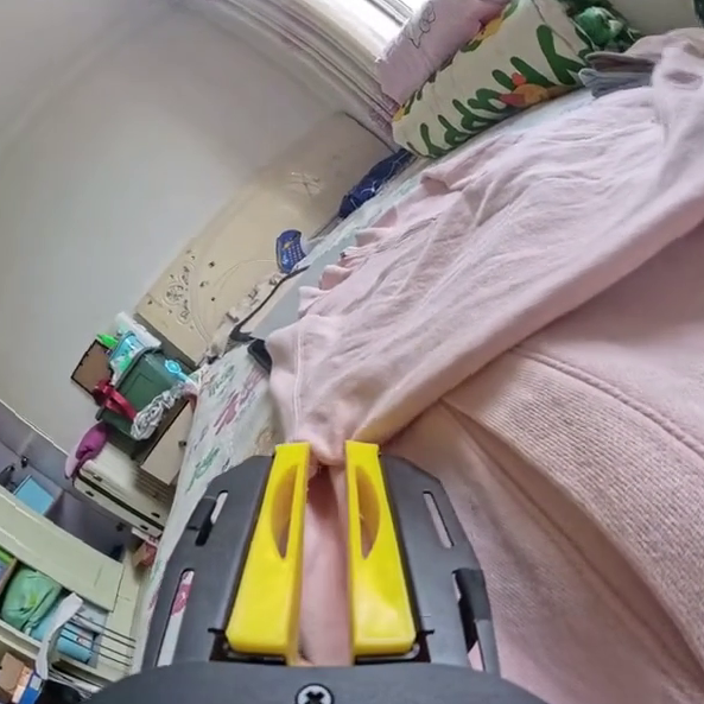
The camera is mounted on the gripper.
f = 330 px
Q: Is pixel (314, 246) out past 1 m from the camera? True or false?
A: true
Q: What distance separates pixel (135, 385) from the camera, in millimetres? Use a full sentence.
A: The camera is separated from pixel (135, 385) by 2057 mm.
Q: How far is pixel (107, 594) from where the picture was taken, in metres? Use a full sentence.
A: The depth of pixel (107, 594) is 1.623 m.
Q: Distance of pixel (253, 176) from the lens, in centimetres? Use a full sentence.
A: Relative to the camera, pixel (253, 176) sits at a depth of 258.4 cm.
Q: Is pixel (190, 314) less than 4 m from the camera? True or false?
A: true
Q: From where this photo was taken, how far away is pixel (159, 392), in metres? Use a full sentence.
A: Pixel (159, 392) is at a depth of 2.120 m.
